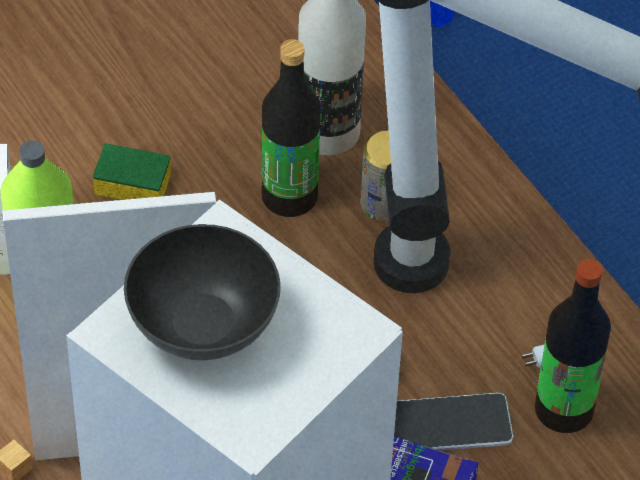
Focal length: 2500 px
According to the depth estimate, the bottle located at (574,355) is 3.03 m from the camera.
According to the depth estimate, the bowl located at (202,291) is 2.67 m from the camera.
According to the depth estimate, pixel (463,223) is 3.36 m from the camera.
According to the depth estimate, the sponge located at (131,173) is 3.35 m from the camera.
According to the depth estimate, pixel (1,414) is 3.17 m from the camera.
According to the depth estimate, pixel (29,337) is 2.91 m from the camera.
